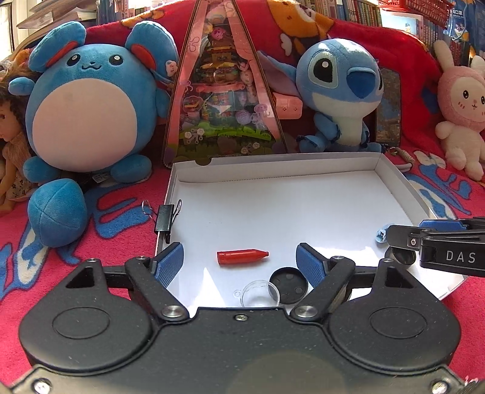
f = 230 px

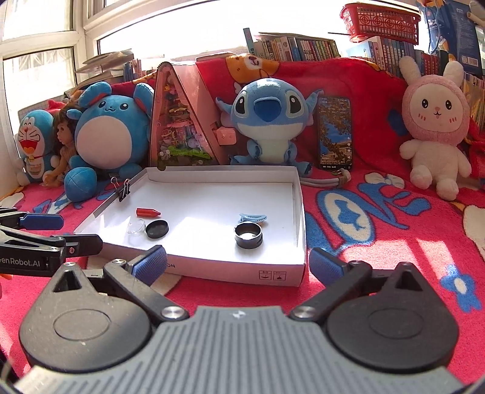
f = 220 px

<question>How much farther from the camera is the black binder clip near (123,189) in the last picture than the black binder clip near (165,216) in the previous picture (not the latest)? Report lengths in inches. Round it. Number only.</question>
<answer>6</answer>
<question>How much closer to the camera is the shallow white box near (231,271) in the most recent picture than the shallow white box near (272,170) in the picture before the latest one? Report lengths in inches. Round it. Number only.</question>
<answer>3</answer>
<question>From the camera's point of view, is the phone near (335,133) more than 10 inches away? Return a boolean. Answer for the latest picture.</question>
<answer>True</answer>
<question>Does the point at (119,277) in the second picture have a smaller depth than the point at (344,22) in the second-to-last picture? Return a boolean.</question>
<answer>True</answer>
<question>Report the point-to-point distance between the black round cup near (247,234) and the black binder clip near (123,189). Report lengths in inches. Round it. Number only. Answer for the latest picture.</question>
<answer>9</answer>
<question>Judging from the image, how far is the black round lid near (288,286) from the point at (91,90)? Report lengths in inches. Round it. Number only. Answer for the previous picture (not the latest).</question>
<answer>11</answer>
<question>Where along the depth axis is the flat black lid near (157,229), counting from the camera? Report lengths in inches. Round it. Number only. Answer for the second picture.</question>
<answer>12</answer>
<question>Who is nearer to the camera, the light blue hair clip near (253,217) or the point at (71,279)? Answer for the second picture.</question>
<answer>point at (71,279)</answer>
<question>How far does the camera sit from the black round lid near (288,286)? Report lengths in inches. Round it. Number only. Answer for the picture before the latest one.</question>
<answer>7</answer>
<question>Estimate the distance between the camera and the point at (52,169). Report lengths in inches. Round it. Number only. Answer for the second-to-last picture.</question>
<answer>9</answer>
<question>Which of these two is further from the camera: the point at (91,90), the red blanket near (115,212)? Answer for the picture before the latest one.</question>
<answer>red blanket near (115,212)</answer>
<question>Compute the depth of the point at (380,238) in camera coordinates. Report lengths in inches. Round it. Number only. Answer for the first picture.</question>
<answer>8</answer>
